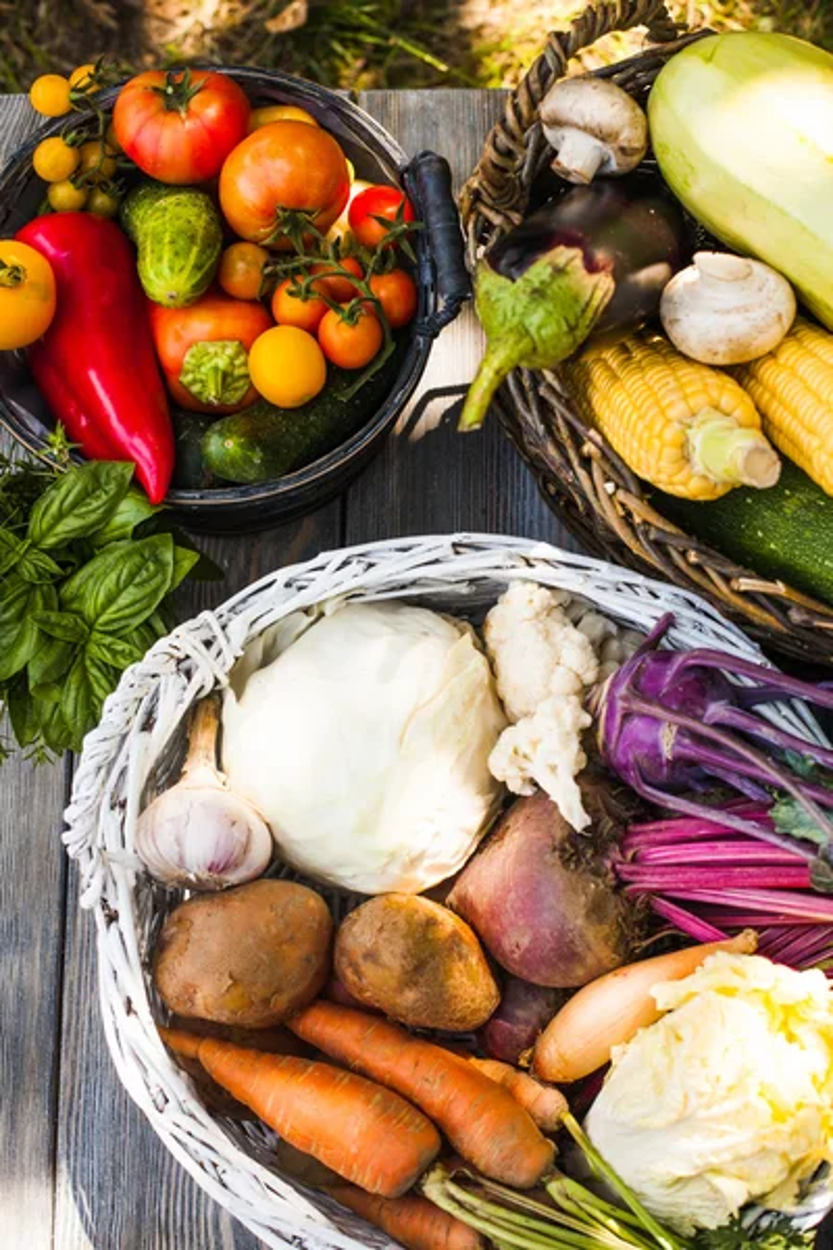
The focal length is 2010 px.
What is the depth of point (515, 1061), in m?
1.161
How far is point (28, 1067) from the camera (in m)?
1.260
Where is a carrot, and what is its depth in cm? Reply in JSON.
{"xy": [323, 1111], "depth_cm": 112.0}
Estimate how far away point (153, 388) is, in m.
1.207
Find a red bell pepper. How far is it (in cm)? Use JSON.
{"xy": [101, 348], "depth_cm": 119.2}
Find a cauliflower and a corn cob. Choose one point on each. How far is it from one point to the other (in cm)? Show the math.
Cauliflower: pixel (548, 688), depth ≈ 114.5 cm
Corn cob: pixel (673, 417), depth ≈ 106.4 cm
Difference in the image plane ≈ 15.8 cm
Depth difference = 114.5 − 106.4 = 8.1 cm
Distance = √(difference in the image plane² + depth difference²) = √(15.8² + 8.1²) = 17.8 cm
